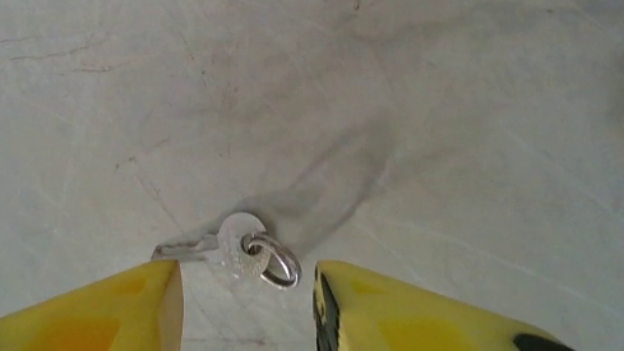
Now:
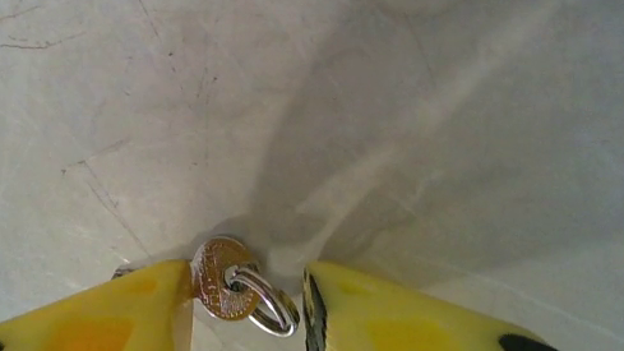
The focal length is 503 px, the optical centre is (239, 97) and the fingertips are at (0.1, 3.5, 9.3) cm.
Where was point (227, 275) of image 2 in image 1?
[245, 241]
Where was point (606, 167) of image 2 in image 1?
[516, 144]
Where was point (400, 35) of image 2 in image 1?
[366, 54]
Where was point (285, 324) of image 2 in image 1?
[291, 277]
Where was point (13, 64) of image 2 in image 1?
[82, 84]
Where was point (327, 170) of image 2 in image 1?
[319, 155]
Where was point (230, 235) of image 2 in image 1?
[247, 211]
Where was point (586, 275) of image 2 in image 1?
[512, 227]
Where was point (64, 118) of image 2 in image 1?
[120, 124]
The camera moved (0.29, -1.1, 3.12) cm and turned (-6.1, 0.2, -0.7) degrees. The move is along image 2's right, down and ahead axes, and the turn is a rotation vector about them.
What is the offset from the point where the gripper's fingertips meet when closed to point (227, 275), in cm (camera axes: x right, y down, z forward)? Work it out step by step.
Match in image 1: (245, 241)
Lens distortion: small
With the camera's turn undone = (245, 241) rotated by (6.1, -0.2, 0.7) degrees = (242, 185)
Shift in y = 185 - 275 = -90 px
Pixels from centre = 185 - 97 = 88 px
Depth = (focal length * move down - pixels from centre * move ahead) / shift = (503 * (-1.1) - 88 * 3.12) / (-90) = (-553.3 - 274.56) / (-90) = -827.86 / (-90) = 9.2 cm
Right of the camera = (x - centre x) * depth / focal length = (227 - 239) * 9.2 / 503 = -0.2 cm
Down from the camera = (y - centre y) * depth / focal length = (275 - 97) * 9.2 / 503 = 3.3 cm
From the fingertips = (right, down, depth) - fingertips = (-0.2, 3.3, 9.2) - (0.1, 3.5, 9.3) = (-0.3, -0.2, -0.1) cm
Between the fingers? yes
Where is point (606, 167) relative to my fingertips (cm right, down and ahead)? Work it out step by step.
Match in image 1: (516, 144)
Lens distortion: small
With the camera's turn undone = (516, 144) rotated by (6.1, -0.2, 0.7) degrees = (512, 94)
Shift in x = 512 - 606 = -94 px
Pixels from centre = 512 - 239 = 273 px
Depth = (focal length * move right - pixels from centre * move ahead) / shift = (503 * 0.29 - 273 * 3.12) / (-94) = (145.87 - 851.76) / (-94) = -705.89 / (-94) = 7.5 cm
Right of the camera = (x - centre x) * depth / focal length = (606 - 239) * 7.5 / 503 = 5.5 cm
Down from the camera = (y - centre y) * depth / focal length = (167 - 97) * 7.5 / 503 = 1.0 cm
From the fingertips = (right, down, depth) - fingertips = (5.5, 1.0, 7.5) - (0.1, 3.5, 9.3) = (5.4, -2.5, -1.8) cm
Between the fingers? no
